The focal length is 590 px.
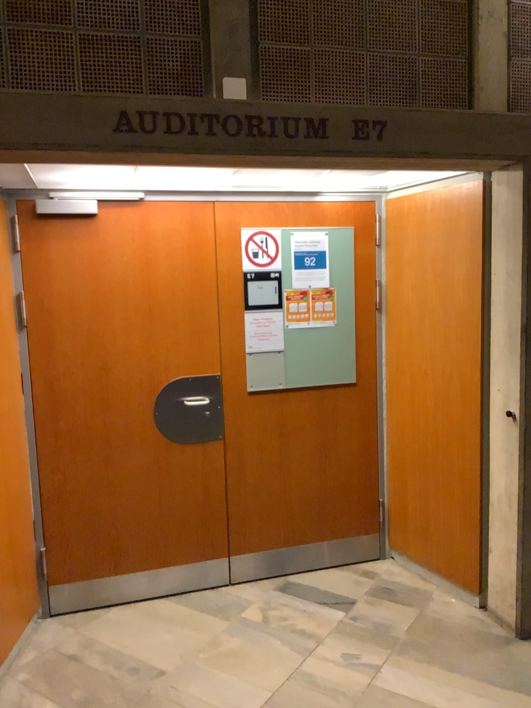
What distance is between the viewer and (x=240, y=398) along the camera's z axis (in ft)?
10.4

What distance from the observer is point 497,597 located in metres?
2.75

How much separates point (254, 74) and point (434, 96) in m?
0.84

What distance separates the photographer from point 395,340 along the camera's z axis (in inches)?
129

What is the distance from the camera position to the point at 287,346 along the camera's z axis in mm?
3191

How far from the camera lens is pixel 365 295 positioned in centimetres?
330

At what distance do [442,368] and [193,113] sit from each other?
1.75m

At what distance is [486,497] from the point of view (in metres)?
2.80

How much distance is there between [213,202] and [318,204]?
57 cm

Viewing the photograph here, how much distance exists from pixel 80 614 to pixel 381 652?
4.89 ft

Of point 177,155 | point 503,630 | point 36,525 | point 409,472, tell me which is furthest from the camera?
point 409,472

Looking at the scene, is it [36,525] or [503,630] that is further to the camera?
[36,525]

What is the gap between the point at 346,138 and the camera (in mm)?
2223

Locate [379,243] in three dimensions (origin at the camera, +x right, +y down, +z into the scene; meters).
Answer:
(0.64, -0.57, 3.28)

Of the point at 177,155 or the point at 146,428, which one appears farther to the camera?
the point at 146,428

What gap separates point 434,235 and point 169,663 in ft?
7.65

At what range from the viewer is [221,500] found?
10.5ft

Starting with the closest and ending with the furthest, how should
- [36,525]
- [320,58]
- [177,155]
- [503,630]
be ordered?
[177,155], [320,58], [503,630], [36,525]

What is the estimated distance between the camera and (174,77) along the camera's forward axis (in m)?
2.32

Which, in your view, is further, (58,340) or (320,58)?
(58,340)

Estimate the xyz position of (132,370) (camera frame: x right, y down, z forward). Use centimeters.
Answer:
(-66, 12, 299)

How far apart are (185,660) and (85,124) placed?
219cm

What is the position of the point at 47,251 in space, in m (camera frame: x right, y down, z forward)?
(-1.03, -0.45, 2.81)
